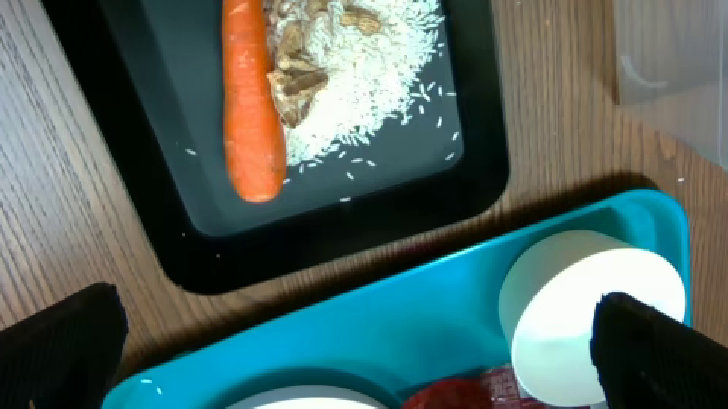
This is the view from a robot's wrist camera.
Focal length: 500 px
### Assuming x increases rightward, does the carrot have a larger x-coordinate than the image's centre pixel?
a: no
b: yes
a

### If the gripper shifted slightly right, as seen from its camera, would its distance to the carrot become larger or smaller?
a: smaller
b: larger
b

